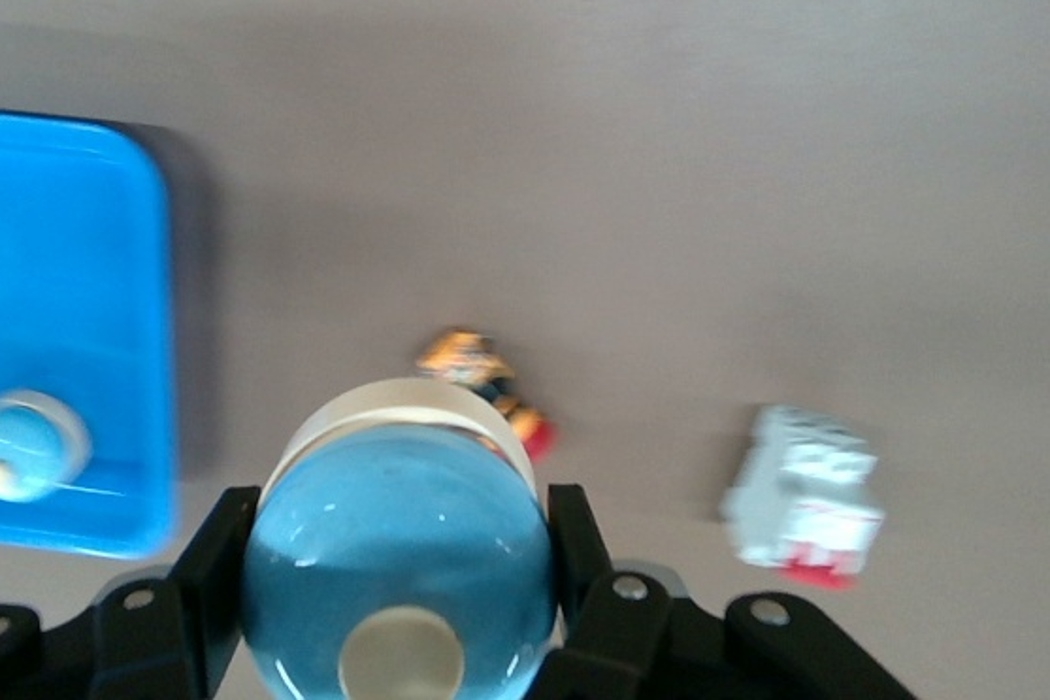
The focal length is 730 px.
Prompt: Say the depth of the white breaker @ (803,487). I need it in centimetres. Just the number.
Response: 35.8

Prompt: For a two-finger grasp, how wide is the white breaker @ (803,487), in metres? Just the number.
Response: 0.077

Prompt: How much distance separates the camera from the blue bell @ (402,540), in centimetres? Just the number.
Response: 11.8

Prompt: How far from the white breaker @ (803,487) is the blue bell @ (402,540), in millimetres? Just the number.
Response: 309

